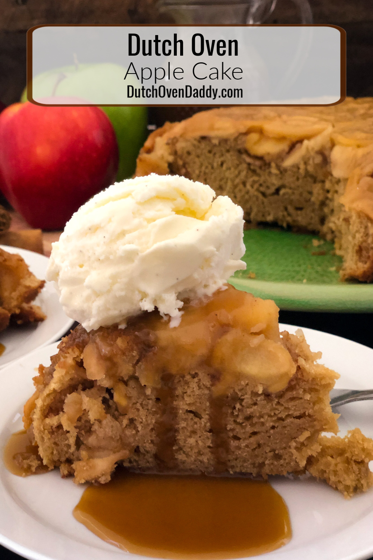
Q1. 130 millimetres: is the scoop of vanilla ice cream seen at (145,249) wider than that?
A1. No

